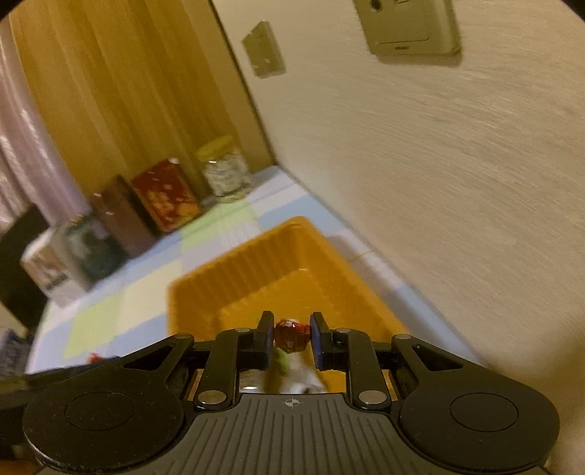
[INFO] depth gap point (87, 223) vs point (366, 125): 292 mm.
[INFO] point (299, 90) z distance from camera: 321 mm.
[INFO] point (191, 56) z-depth: 486 mm.
[INFO] camera depth of point (279, 171): 660 mm.
[INFO] point (90, 136) depth: 492 mm.
[INFO] depth at point (161, 132): 561 mm.
[INFO] 3D distance between point (90, 136) and point (366, 125): 639 mm.
